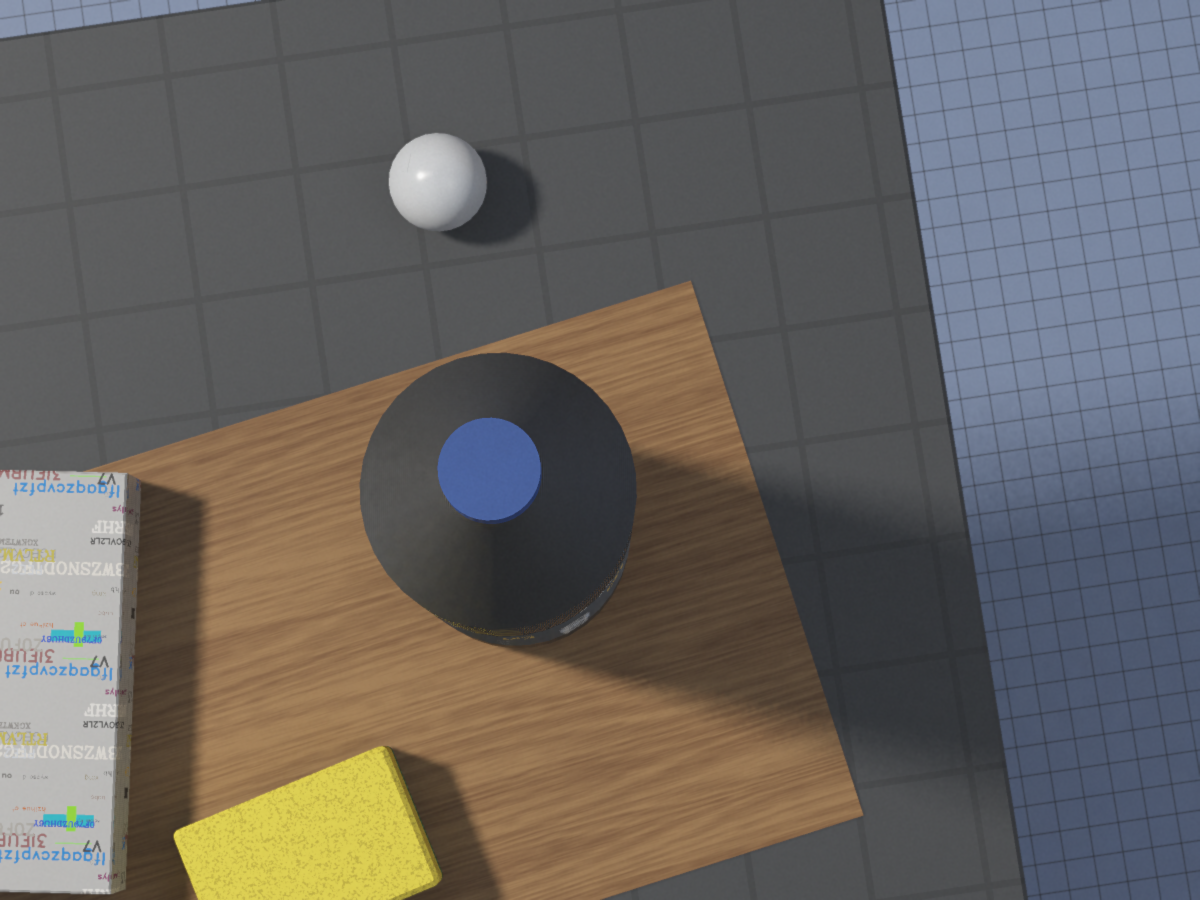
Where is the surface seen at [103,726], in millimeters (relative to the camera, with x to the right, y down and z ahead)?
(-189, 105, 1135)

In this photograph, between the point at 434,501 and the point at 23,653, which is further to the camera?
the point at 23,653

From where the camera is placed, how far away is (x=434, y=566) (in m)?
0.92

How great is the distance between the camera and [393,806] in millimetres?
1136

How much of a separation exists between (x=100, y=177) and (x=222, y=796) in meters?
0.25

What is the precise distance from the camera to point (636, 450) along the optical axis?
1.18m

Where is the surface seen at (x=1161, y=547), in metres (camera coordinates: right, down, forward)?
(0.389, 0.068, 2.068)

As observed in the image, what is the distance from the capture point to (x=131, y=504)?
3.794 ft

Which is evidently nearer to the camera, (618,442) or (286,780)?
(618,442)

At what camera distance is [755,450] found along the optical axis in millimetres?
1182

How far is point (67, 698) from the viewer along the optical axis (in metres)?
1.14

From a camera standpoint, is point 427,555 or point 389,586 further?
point 389,586

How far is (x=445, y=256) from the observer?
3.900 ft

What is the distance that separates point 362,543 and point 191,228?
143 millimetres

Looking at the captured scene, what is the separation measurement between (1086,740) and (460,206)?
3.350 feet

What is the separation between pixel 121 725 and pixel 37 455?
0.12 m

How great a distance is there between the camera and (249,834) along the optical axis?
44.69 inches
